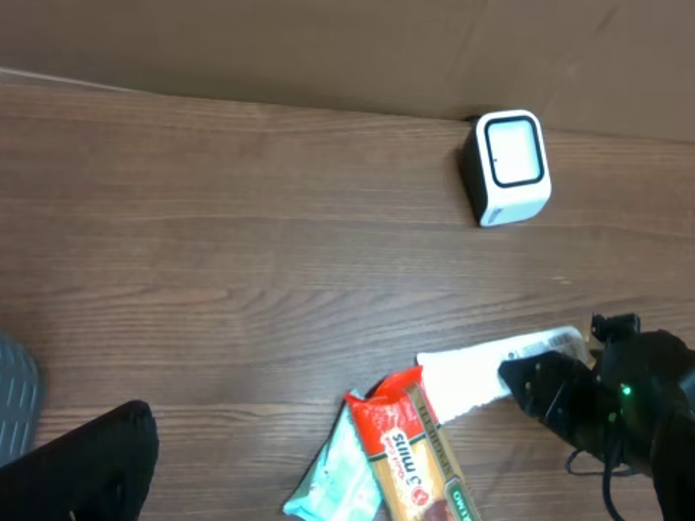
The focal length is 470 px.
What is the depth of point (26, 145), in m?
0.535
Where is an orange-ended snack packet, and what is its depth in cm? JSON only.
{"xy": [406, 447], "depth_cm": 45.4}
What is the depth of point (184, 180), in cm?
55.8
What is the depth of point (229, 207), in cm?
55.8
